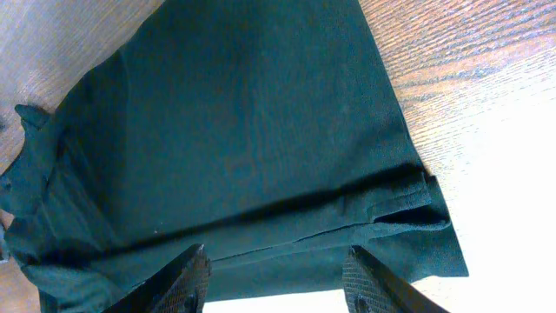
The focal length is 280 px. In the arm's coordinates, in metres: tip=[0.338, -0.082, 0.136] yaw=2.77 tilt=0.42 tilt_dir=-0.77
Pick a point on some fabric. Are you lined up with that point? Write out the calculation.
Fabric: at (222, 143)
Spot straight below the gripper: (346, 154)
Error right in the picture ≈ -0.115 m
Error up in the picture ≈ -0.002 m
Picture right, in the arm's axes = (cos(yaw), sin(yaw)) = (cos(2.77), sin(2.77)) = (-0.932, 0.363)
Picture up, in the arm's axes = (-sin(yaw), cos(yaw)) = (-0.363, -0.932)
Move = error right × picture right + error up × picture up = -0.115 × (-0.932, 0.363) + (-0.002) × (-0.363, -0.932) = (0.108, -0.040) m
New position = tip + move = (0.338, -0.082) + (0.108, -0.040) = (0.446, -0.122) m
Distance to move = √(0.108² + (-0.040)²) = 0.115 m
Lined up (within 0.02 m)? 0.115 ≥ 0.02, so no
